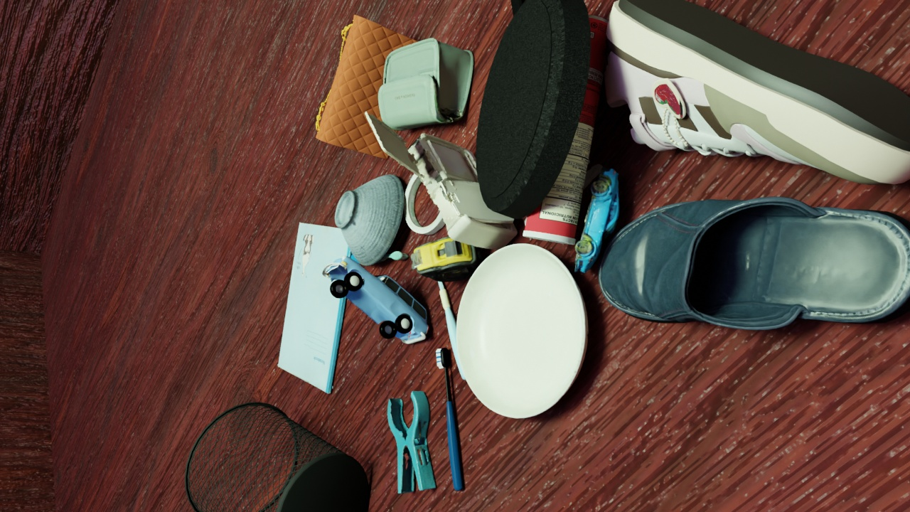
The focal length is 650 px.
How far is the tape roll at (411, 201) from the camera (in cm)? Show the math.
Edges: (411, 177), (440, 229)
True span across the line of sight ≈ 8.0 cm
Apparent span = √((440 - 411)² + (229 - 177)²) = 60 px
Distance = focal length × true span / apparent span = 650 × 8.0 / 60 = 86.7 cm
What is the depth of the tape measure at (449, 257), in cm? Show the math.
Edges: (410, 259), (479, 259)
True span across the line of sight ≈ 8.1 cm
Apparent span = 479 - 410 = 69 px
Distance = focal length × true span / apparent span = 650 × 8.1 / 69 = 76.3 cm
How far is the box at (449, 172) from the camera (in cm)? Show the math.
Edges: (364, 112), (512, 239)
True span across the line of sight ≈ 21.3 cm
Apparent span = √((512 - 364)² + (239 - 112)²) = 195 px
Distance = focal length × true span / apparent span = 650 × 21.3 / 195 = 71.0 cm
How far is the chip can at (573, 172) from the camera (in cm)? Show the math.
Edges: (589, 17), (550, 241)
True span across the line of sight ≈ 22.3 cm
Apparent span = √((589 - 550)² + (241 - 17)²) = 227 px
Distance = focal length × true span / apparent span = 650 × 22.3 / 227 = 63.9 cm
